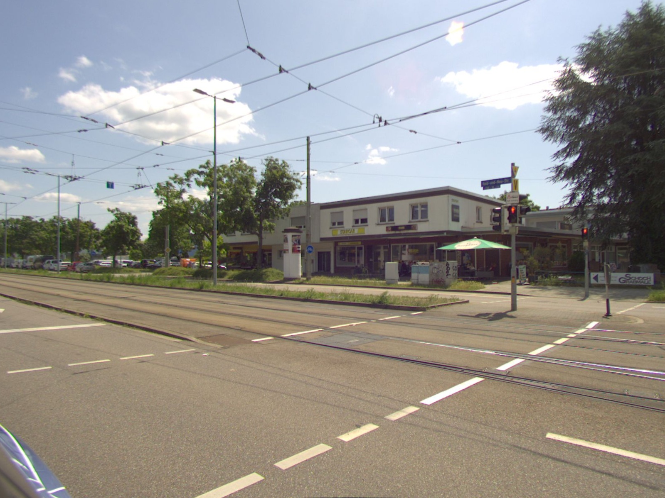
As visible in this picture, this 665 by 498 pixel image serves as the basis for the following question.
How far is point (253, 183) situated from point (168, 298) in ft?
68.6

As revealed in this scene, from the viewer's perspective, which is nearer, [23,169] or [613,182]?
[23,169]

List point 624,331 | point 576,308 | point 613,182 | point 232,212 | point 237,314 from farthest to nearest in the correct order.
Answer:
point 232,212 > point 613,182 > point 576,308 > point 237,314 > point 624,331

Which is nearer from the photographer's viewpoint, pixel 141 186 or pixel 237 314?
pixel 237 314

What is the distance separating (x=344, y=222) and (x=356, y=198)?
2.45 meters

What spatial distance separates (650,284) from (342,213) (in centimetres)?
2414

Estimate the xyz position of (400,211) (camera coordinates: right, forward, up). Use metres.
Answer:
(5.60, 33.89, 3.05)

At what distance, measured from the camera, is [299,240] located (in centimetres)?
3351

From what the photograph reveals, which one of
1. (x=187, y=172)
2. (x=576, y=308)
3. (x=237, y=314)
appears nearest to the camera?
(x=237, y=314)

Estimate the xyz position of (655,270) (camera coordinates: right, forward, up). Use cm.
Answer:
(1775, 2199, -113)

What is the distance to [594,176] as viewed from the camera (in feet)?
105

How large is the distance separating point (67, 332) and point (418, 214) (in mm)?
34814

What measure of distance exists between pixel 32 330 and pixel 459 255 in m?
28.1

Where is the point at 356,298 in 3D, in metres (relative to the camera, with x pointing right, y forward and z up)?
(0.90, 15.06, -1.75)

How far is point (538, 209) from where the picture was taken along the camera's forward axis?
54.5 m

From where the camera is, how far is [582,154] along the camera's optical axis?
99.1ft

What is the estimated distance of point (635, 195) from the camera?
28262 mm

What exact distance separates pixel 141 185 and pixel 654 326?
23034mm

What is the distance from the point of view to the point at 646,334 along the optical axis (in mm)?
8379

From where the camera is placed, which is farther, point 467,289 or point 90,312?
point 467,289

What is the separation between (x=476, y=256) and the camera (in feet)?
94.0

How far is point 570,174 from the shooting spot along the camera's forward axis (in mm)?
28435

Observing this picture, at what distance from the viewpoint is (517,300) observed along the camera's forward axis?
16796 millimetres
